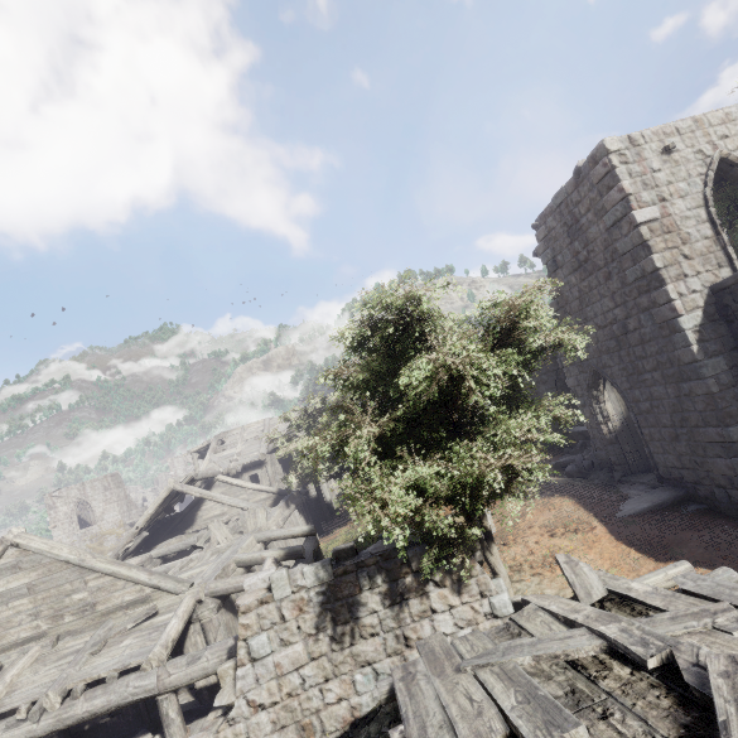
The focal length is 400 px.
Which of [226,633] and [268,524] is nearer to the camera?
[226,633]

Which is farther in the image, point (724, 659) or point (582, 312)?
point (582, 312)

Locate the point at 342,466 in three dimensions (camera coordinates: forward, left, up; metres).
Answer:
(23.98, 1.54, -5.82)

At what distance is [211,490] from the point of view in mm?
25576

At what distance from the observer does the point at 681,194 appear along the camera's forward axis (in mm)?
10386

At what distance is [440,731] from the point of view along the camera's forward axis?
4.08 meters

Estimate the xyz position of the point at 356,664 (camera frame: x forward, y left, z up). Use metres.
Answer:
(7.41, 0.23, -5.49)

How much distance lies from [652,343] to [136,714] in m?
17.4

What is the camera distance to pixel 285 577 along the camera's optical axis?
24.9 ft

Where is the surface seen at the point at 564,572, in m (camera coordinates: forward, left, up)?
(6.58, -3.27, -3.41)

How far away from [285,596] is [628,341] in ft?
37.4

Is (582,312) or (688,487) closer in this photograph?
(688,487)

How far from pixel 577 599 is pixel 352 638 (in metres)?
4.07

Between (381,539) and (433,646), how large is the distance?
91.5 inches

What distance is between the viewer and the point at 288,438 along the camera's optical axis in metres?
25.0

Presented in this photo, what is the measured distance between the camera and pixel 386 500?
19.4 ft

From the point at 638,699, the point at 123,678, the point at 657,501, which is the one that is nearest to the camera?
the point at 638,699

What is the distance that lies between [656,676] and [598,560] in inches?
263

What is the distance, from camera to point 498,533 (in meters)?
12.2

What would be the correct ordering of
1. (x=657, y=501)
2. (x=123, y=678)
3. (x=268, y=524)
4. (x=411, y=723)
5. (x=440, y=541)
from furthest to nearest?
1. (x=268, y=524)
2. (x=657, y=501)
3. (x=123, y=678)
4. (x=440, y=541)
5. (x=411, y=723)

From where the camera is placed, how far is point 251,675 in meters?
7.33

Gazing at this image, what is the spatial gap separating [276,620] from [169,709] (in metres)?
4.29

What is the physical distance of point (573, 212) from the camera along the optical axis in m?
12.4
